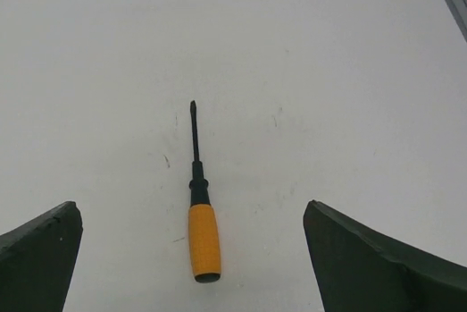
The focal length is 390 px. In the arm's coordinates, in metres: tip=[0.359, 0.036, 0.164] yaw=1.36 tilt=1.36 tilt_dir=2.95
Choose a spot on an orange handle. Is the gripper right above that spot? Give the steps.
Orange handle: at (203, 223)
Spot straight below the gripper: (211, 280)
Gap right in the picture ≈ -0.005 m
Gap up in the picture ≈ 0.039 m
Picture right, in the arm's axes = (cos(yaw), sin(yaw)) = (cos(1.36), sin(1.36)) = (0.209, 0.978)
Picture up, in the arm's axes = (-sin(yaw), cos(yaw)) = (-0.978, 0.209)
Move = gap right × picture right + gap up × picture up = -0.005 × (0.209, 0.978) + 0.039 × (-0.978, 0.209) = (-0.039, 0.003) m
Target = tip + move = (0.359, 0.036) + (-0.039, 0.003) = (0.320, 0.039) m
Distance to move = √((-0.039)² + 0.003²) = 0.039 m
Lined up (within 0.02 m)? 0.039 ≥ 0.02, so no
